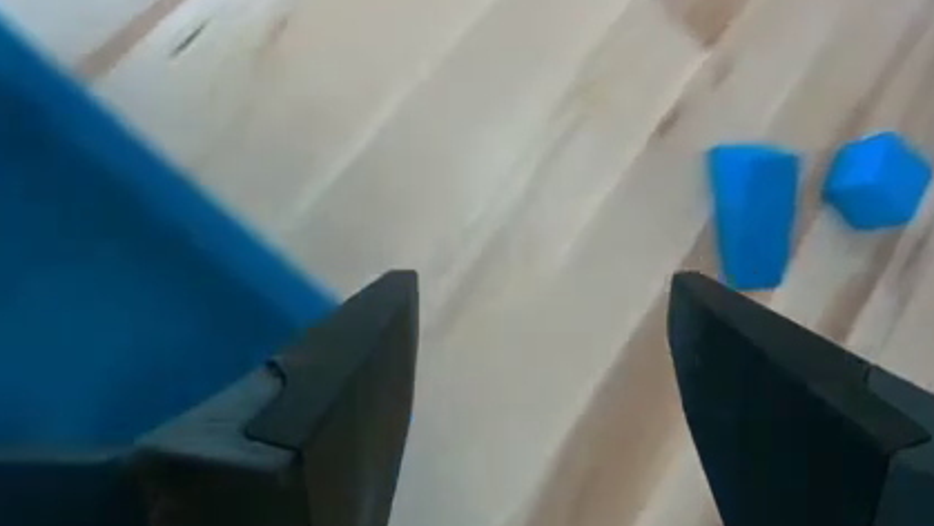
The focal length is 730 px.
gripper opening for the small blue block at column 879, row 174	4.3cm.
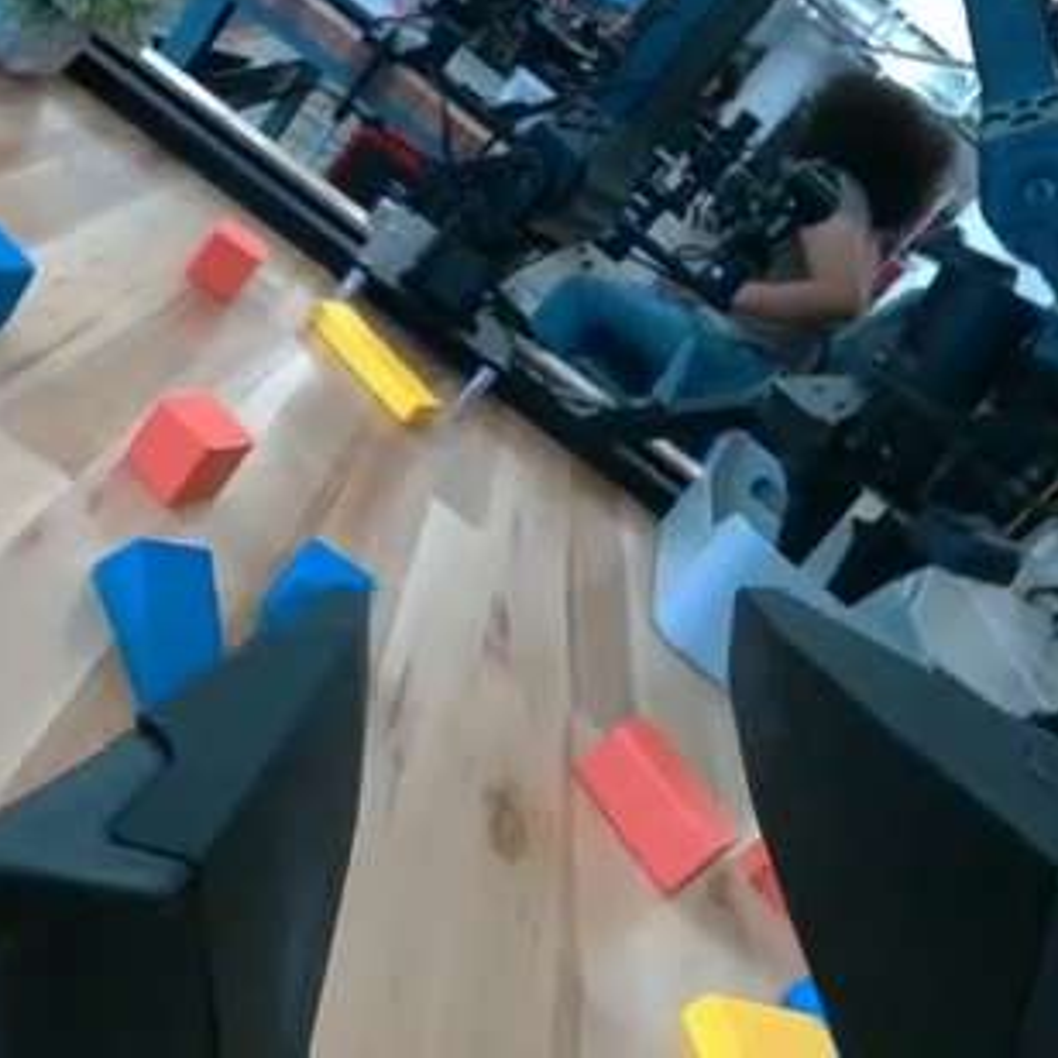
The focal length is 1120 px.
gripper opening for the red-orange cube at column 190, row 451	4.0cm.
